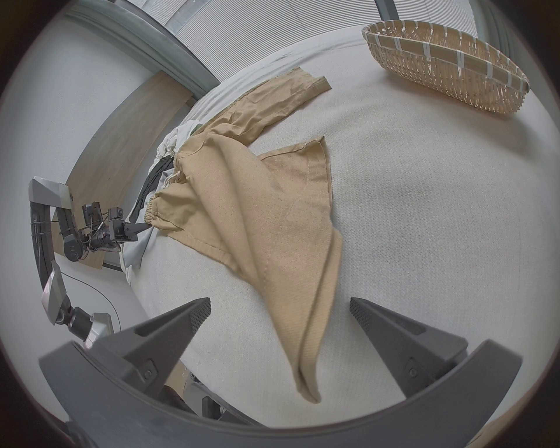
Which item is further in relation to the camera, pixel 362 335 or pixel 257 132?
pixel 257 132

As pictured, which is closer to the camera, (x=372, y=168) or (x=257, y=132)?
(x=372, y=168)

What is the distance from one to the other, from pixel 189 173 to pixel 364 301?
0.864 feet

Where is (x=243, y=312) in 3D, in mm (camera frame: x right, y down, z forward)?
(-35, 86, 134)

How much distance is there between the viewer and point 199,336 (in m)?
0.150

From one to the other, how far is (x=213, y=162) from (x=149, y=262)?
1.075 feet

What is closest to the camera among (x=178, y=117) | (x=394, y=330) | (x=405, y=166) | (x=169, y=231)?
(x=394, y=330)

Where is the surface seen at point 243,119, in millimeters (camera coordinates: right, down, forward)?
(-70, -209, 261)

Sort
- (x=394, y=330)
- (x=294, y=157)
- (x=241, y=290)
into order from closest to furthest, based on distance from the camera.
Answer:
(x=394, y=330) < (x=241, y=290) < (x=294, y=157)

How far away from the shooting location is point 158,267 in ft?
0.885

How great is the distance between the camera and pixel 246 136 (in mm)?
229

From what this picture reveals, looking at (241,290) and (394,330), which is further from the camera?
(241,290)

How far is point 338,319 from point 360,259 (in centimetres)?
4.6

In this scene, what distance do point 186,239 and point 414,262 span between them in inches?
11.46

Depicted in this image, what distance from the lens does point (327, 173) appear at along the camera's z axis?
0.452 ft

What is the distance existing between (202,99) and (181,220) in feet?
4.152

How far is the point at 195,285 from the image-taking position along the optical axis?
0.606 feet

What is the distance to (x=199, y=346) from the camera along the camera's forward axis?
0.475ft

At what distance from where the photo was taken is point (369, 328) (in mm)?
66

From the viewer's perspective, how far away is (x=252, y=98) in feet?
1.022

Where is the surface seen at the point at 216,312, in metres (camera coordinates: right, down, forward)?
(-0.071, 0.100, 0.150)

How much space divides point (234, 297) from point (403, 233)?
0.536 feet

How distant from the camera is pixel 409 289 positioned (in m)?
0.076
